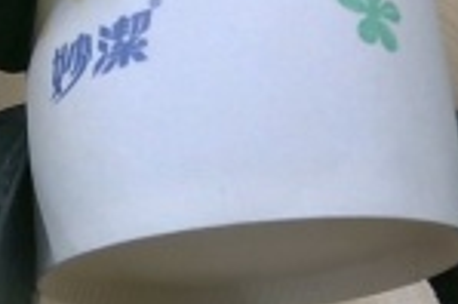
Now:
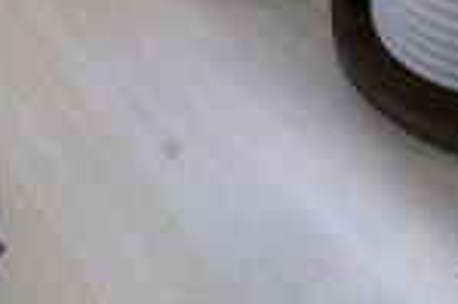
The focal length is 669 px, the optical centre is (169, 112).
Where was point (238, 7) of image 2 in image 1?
out of view
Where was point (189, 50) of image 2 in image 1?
out of view
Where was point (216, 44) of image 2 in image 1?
out of view
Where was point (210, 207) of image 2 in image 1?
out of view
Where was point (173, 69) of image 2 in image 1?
out of view
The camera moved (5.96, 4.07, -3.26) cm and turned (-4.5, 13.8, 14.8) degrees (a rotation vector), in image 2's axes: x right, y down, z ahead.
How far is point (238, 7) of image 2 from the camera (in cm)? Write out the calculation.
Match in image 1: out of view, so can't triangulate
Depth by eye: about 23.0 cm
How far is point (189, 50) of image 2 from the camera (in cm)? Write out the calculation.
Match in image 1: out of view, so can't triangulate
Depth by eye: about 22.4 cm
